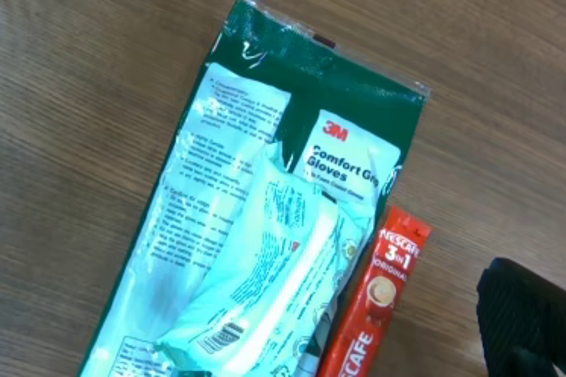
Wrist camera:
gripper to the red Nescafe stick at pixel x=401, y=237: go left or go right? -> right
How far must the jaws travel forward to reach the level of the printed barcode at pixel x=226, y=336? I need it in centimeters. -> around 9.8 centimeters
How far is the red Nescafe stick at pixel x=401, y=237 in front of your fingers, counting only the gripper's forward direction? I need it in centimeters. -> around 16.8 centimeters
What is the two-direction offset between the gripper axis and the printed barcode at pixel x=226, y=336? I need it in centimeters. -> right: 0.3 centimeters, down: 13.0 centimeters
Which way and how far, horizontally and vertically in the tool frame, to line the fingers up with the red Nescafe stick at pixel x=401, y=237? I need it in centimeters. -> right: 11.0 centimeters, down: 12.8 centimeters
